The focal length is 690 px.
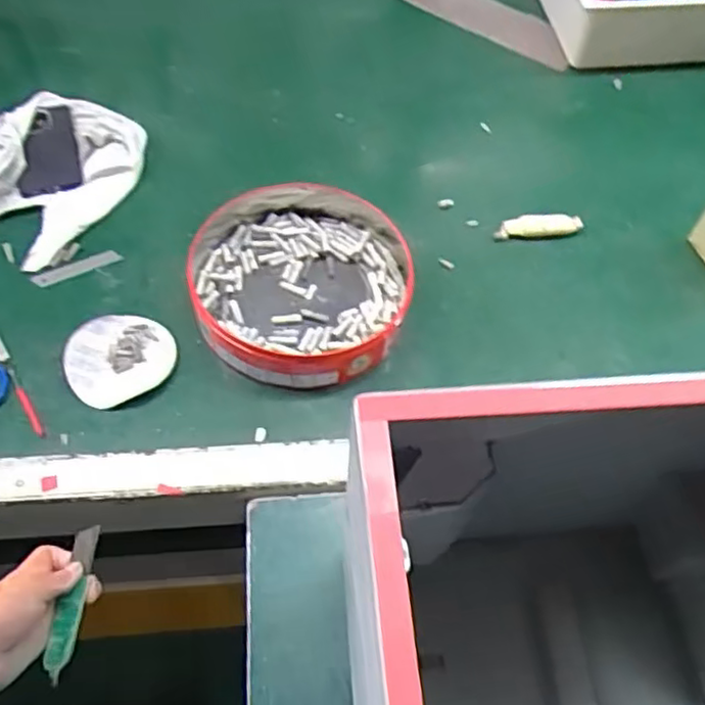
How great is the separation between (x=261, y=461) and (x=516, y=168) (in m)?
0.72

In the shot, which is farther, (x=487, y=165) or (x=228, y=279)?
(x=487, y=165)

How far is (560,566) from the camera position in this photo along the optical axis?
65.8 centimetres

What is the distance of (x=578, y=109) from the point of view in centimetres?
106.0

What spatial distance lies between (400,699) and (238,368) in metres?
0.48

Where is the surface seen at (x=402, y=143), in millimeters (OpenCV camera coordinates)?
(82, -345, 1133)

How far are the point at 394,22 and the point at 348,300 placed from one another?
28.45 inches

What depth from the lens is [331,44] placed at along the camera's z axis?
1.34 meters

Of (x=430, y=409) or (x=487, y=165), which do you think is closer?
(x=430, y=409)

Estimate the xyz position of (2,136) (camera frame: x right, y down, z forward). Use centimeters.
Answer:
(-45.5, -28.1, 89.2)

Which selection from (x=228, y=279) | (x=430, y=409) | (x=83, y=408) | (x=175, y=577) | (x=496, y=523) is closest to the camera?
(x=430, y=409)

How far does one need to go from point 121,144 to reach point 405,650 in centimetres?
78.4

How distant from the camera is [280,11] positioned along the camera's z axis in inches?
52.22

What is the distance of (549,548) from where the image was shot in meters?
0.66

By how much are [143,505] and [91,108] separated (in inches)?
22.73

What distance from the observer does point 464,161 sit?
1.15 metres

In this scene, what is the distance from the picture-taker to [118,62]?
1.36 metres

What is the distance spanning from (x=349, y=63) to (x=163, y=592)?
105.1cm

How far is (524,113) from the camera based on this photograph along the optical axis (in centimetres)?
106.9

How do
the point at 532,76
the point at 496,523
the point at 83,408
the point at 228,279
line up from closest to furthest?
1. the point at 496,523
2. the point at 83,408
3. the point at 228,279
4. the point at 532,76

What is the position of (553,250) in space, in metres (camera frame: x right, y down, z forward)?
(0.257, -0.130, 0.878)

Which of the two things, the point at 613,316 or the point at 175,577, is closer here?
the point at 613,316

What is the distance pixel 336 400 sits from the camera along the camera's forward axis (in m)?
0.76
